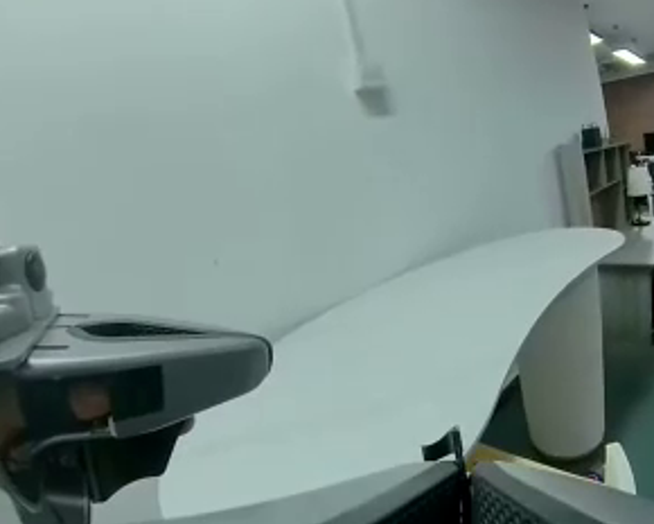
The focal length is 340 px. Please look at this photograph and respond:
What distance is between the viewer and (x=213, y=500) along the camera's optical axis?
395 mm

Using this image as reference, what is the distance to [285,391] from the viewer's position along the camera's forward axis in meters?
0.582

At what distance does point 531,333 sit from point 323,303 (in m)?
0.558

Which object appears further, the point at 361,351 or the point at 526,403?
the point at 526,403

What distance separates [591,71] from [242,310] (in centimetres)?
239.2

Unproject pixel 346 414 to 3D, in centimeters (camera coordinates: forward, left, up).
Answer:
(45.5, -1.7, -20.7)

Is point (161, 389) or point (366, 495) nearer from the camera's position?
point (366, 495)

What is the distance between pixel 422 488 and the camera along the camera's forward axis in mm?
83

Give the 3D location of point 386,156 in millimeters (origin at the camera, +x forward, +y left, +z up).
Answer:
(989, -160, 307)

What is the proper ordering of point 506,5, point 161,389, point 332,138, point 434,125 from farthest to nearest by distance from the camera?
point 506,5
point 434,125
point 332,138
point 161,389

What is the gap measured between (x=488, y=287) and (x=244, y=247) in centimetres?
55.8

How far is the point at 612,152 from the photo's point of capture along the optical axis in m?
1.464

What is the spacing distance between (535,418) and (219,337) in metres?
1.121

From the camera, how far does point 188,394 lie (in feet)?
0.491

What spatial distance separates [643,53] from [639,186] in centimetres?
395.3

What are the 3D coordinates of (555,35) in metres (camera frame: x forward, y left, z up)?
(1.407, -1.107, 1.298)

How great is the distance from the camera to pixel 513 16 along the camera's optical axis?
1.238 meters

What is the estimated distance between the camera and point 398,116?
3.284ft

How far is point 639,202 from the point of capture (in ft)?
5.102

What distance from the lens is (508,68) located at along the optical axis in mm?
1224

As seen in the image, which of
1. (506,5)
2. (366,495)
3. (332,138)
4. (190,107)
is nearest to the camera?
(366,495)

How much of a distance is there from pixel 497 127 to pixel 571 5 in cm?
135.7
